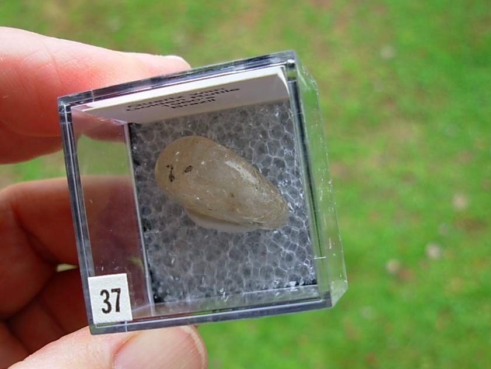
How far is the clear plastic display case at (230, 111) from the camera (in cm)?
10.4
